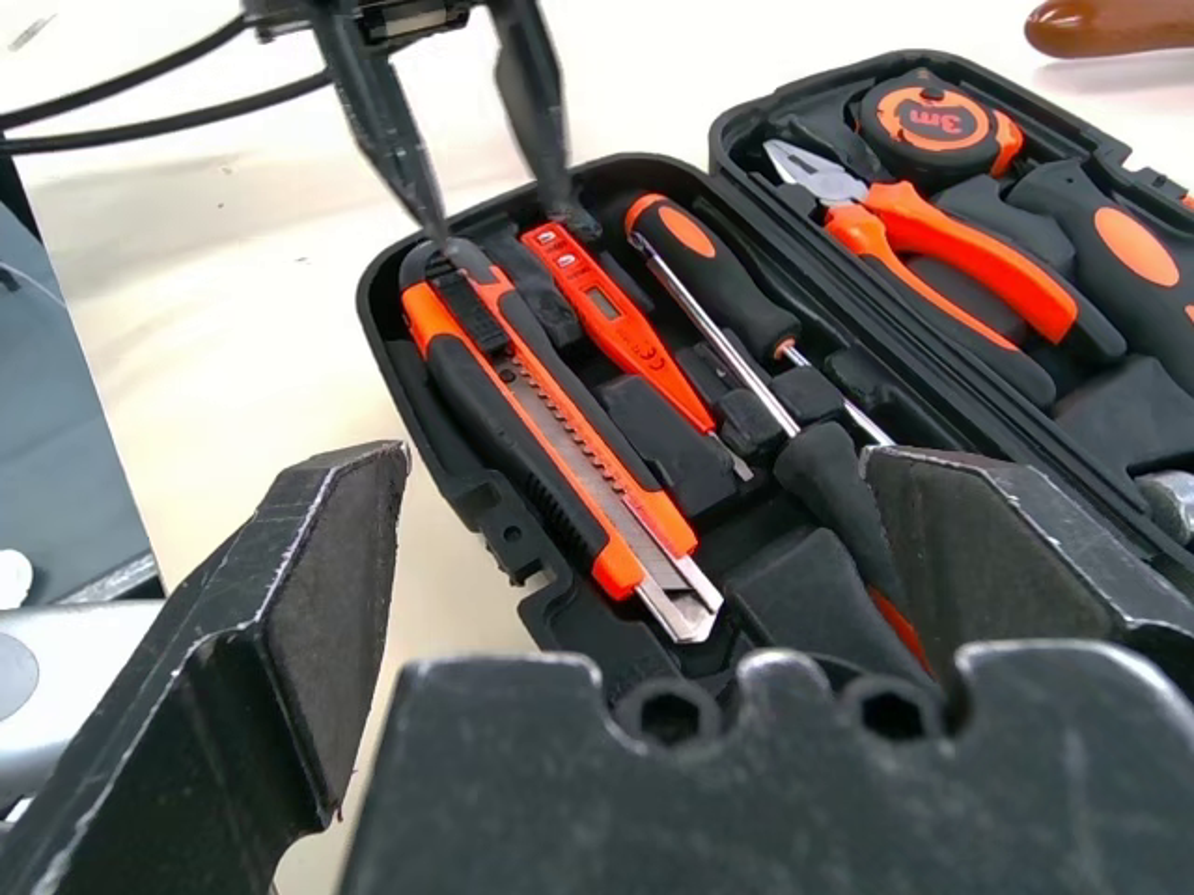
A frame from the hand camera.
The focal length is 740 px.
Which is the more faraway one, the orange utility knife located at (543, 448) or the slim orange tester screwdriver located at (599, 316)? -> the slim orange tester screwdriver
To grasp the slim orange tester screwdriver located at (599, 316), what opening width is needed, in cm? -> 1.8 cm
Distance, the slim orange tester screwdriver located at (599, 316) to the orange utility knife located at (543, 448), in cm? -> 5.9 cm
